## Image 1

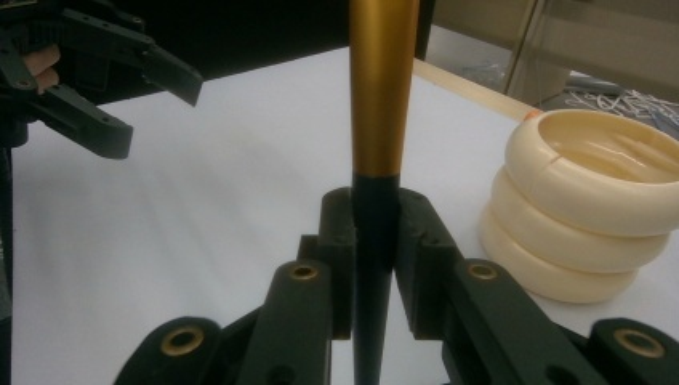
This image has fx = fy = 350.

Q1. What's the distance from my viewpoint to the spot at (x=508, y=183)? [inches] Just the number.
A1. 8.9

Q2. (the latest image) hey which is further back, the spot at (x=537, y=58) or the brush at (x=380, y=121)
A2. spot at (x=537, y=58)

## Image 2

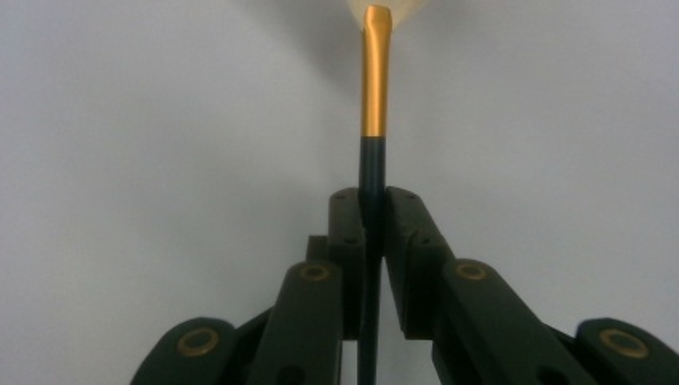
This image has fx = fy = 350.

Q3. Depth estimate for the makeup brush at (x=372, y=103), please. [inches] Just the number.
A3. 3.2

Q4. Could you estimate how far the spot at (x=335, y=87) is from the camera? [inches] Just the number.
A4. 5.3

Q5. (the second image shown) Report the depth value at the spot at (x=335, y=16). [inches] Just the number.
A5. 5.3

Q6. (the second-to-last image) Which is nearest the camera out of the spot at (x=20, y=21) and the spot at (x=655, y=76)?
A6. spot at (x=20, y=21)

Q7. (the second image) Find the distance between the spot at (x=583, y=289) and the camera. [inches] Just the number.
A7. 5.2

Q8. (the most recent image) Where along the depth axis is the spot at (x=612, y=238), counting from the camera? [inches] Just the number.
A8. 5.2

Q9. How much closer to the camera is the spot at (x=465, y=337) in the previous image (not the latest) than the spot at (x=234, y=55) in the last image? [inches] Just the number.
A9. 2.8

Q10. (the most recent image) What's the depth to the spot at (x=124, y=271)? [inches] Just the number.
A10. 5.4

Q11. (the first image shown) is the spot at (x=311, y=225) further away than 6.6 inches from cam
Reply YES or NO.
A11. YES

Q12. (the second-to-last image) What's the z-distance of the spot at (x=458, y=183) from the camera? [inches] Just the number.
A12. 12.9

